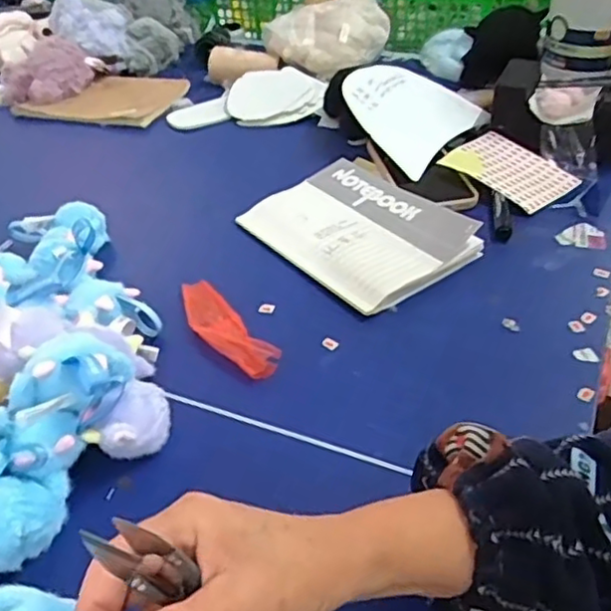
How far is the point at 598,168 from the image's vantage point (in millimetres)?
690

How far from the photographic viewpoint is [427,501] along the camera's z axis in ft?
1.076

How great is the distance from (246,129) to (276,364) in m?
0.430

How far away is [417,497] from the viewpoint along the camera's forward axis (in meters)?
0.330

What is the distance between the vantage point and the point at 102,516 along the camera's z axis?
41.2 cm

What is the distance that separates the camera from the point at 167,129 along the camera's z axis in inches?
33.05

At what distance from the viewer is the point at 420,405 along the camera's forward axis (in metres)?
0.469

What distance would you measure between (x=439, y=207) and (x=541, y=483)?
0.354 meters

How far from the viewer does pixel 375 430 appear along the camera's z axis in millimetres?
447

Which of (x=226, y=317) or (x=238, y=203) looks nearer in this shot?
(x=226, y=317)

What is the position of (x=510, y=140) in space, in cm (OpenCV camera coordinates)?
(22.7, -18.2, 71.6)

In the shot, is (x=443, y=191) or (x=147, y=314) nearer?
(x=147, y=314)

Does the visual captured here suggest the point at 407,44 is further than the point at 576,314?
Yes

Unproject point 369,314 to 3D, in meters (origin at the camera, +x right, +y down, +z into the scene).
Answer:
(0.052, 0.008, 0.533)

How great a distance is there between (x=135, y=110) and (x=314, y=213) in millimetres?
374

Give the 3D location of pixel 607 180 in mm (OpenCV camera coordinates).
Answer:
(317, -131, 681)

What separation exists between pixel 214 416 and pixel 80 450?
9.3cm

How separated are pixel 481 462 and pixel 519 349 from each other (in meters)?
0.197

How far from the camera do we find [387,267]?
56.3 centimetres

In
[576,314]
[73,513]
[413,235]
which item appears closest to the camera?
[73,513]

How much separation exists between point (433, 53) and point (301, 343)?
604 millimetres

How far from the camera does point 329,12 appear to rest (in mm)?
899

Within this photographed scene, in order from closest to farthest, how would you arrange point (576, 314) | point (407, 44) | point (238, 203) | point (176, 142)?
point (576, 314) → point (238, 203) → point (176, 142) → point (407, 44)
